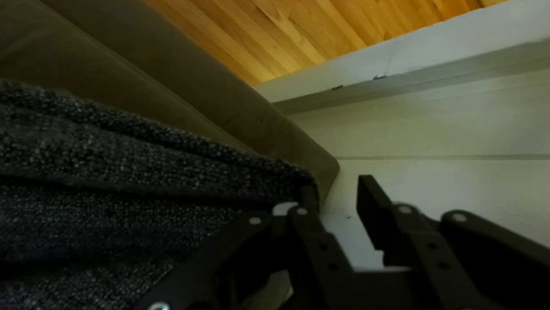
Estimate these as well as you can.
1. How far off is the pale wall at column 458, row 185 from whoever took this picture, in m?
About 0.326 m
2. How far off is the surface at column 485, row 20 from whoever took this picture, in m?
About 0.376 m
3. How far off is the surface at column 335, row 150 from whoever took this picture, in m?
About 0.495 m
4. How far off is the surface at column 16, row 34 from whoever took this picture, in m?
About 0.215 m
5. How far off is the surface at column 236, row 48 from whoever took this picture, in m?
About 1.296 m
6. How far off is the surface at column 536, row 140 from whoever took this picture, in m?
About 0.295 m
